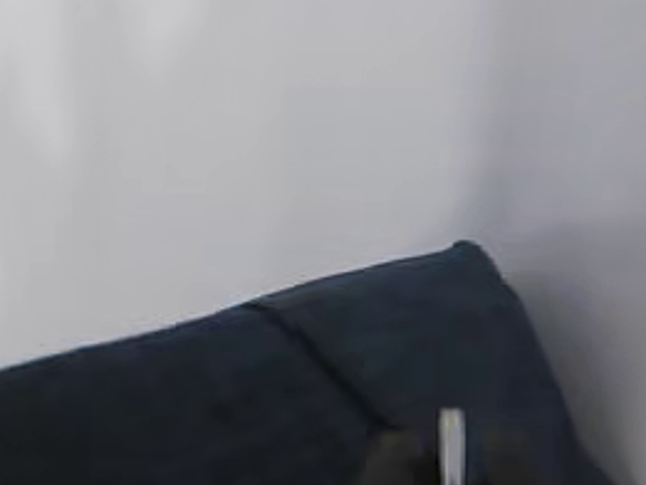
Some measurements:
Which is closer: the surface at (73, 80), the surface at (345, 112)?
It looks like the surface at (345, 112) is nearer.
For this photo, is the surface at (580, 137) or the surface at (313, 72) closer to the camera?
I'd say the surface at (580, 137).
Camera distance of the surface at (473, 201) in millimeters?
Its depth is about 258mm.
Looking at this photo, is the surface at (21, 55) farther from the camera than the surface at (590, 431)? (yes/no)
Yes.
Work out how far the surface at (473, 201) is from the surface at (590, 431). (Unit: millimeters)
That's roughly 57mm.
